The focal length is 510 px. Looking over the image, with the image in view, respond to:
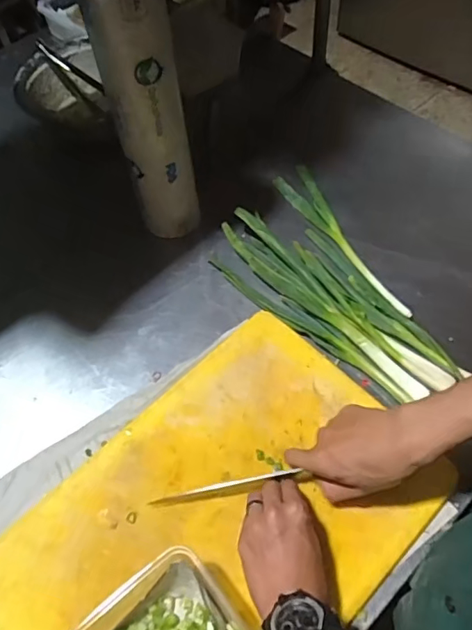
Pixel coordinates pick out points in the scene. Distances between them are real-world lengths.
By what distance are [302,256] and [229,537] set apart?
36.2 cm

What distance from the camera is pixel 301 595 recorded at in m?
0.418

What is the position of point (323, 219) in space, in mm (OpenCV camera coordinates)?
(128, -141, 736)

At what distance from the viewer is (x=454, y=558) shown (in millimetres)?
463

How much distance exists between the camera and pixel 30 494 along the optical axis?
57.3 centimetres

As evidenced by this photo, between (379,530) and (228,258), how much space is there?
0.386m

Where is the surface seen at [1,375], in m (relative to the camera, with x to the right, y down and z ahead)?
(-0.301, 0.076, 0.647)

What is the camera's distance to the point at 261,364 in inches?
24.75

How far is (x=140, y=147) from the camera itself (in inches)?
24.16

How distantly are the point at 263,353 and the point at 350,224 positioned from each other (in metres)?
0.247

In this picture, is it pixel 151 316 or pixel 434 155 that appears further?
pixel 434 155

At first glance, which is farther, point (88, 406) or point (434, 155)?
point (434, 155)

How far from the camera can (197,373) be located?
0.623m

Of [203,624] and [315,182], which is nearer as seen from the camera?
[203,624]

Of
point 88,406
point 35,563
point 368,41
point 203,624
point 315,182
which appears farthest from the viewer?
point 368,41

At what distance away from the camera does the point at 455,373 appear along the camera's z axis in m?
0.605

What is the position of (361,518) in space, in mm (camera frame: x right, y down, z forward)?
(129, 208, 538)

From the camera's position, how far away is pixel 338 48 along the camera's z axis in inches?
82.24

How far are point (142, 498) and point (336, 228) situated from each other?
1.443 feet

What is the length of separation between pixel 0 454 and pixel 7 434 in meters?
0.023

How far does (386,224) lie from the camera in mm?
735

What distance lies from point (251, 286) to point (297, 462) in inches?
10.06

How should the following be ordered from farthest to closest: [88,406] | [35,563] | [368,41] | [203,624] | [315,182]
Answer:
[368,41]
[315,182]
[88,406]
[35,563]
[203,624]
